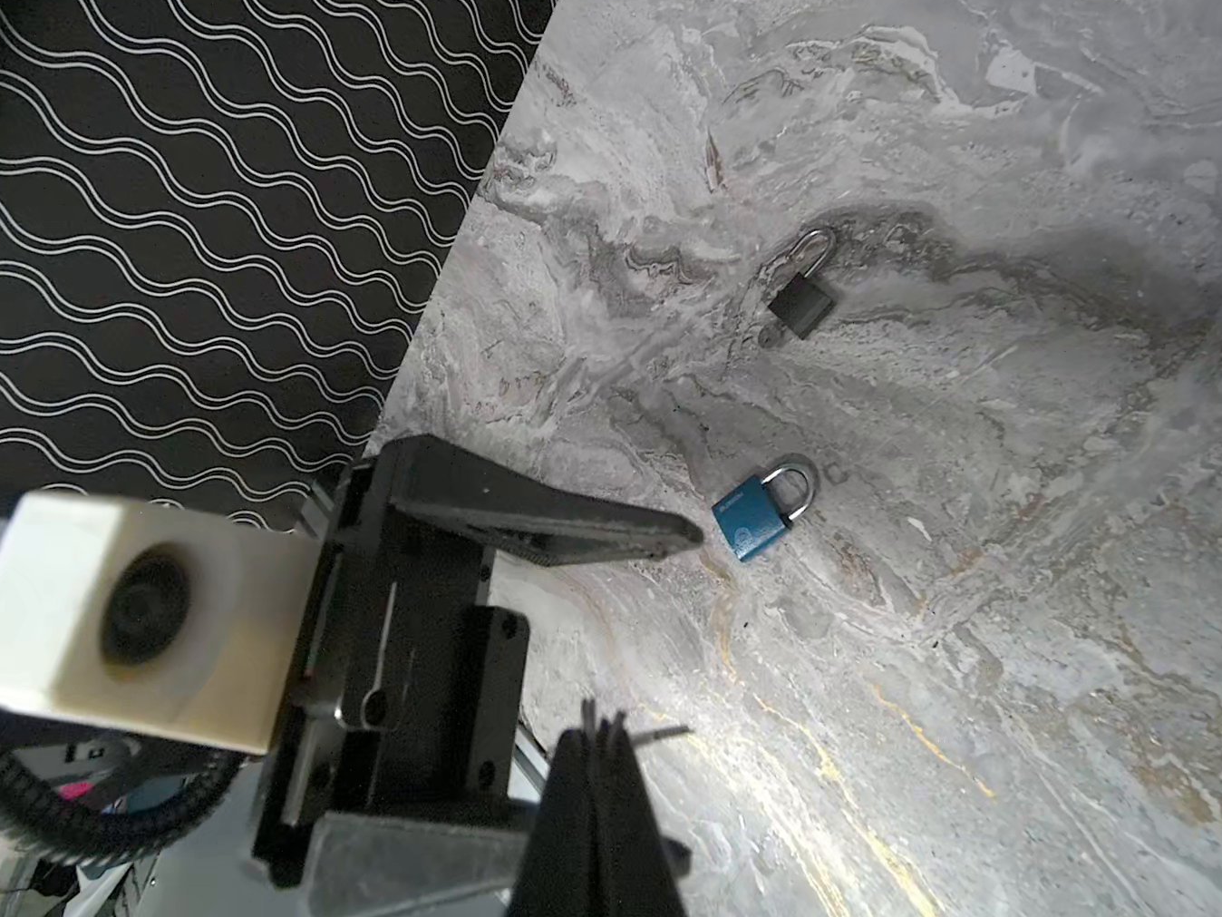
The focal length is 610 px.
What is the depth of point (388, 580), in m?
0.159
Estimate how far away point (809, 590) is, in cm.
34.2
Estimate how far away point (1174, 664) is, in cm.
24.7
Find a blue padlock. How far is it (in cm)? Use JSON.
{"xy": [753, 523], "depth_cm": 35.8}
